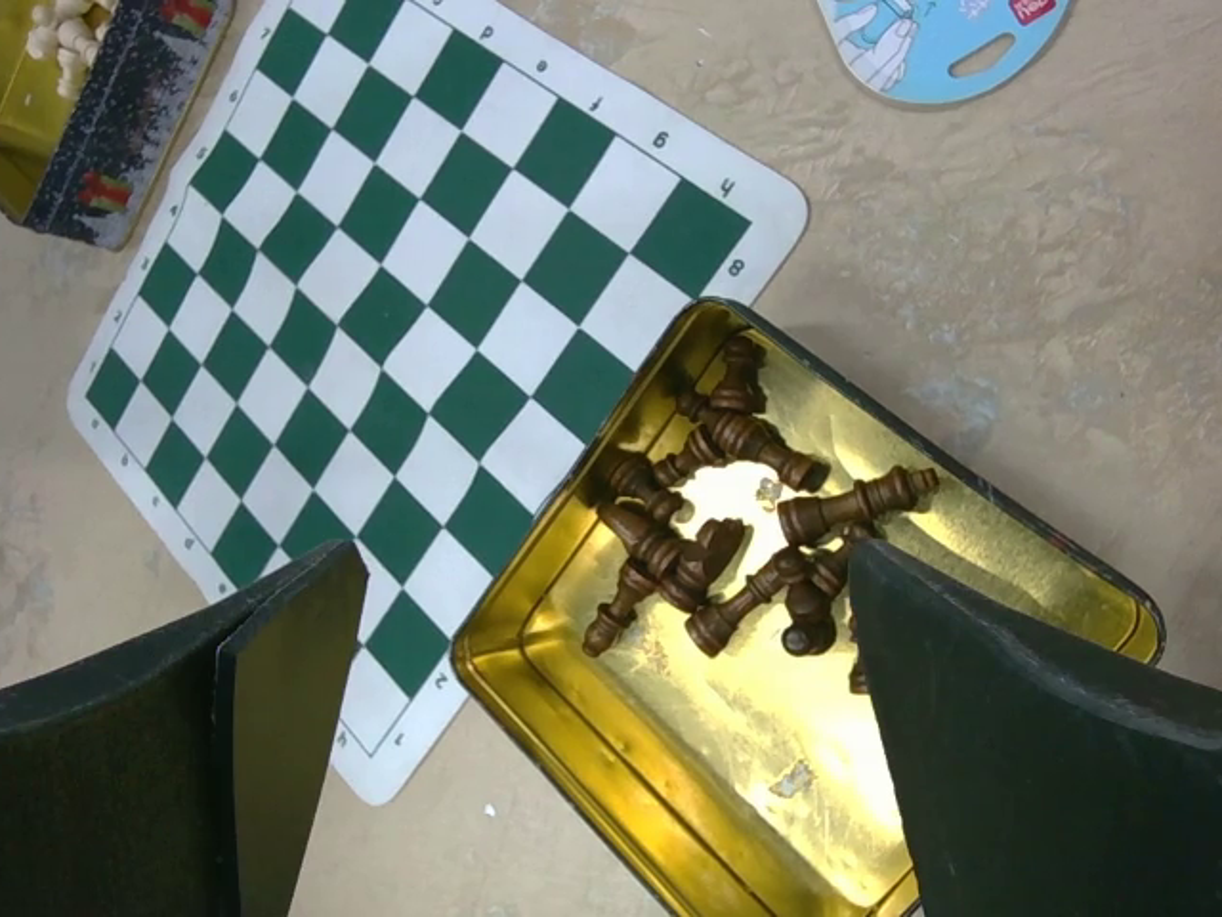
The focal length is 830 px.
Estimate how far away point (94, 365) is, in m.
0.499
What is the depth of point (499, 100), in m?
0.377
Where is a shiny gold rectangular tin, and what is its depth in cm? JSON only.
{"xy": [713, 755], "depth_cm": 31.5}
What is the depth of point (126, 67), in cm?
43.5
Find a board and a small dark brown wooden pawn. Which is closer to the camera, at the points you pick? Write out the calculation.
Board: at (447, 220), depth ≈ 38.6 cm
Small dark brown wooden pawn: at (617, 612), depth ≈ 32.2 cm
Comparison: 32.2 < 38.6
Answer: small dark brown wooden pawn
